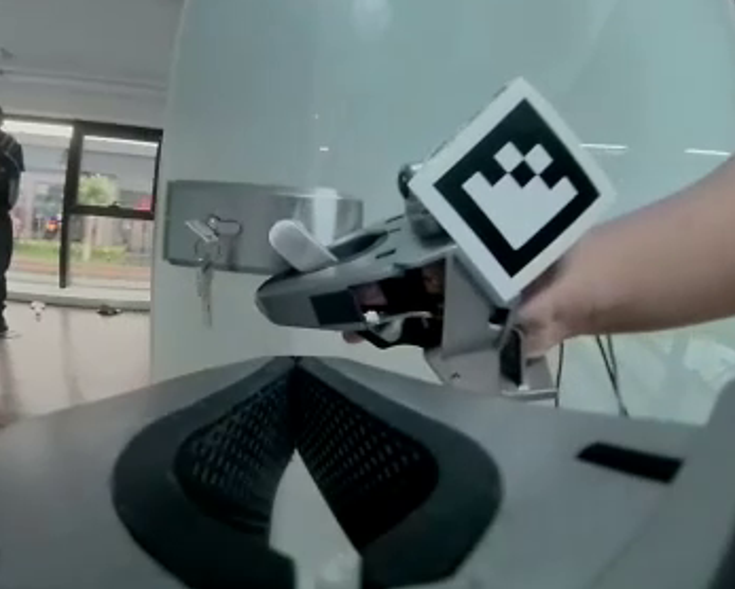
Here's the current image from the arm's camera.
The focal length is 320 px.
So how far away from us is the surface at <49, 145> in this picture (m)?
1.76
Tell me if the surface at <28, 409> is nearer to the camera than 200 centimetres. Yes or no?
yes
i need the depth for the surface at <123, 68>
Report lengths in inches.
67
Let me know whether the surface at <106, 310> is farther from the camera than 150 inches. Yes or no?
no
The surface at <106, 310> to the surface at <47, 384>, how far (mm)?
1284
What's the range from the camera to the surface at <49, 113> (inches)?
63
